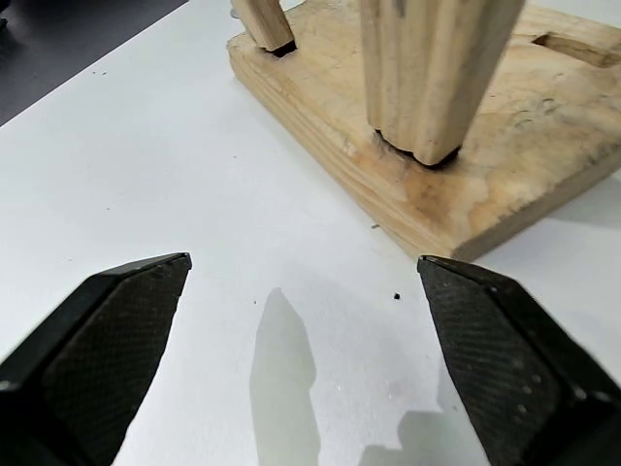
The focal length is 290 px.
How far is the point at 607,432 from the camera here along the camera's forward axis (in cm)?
10.7
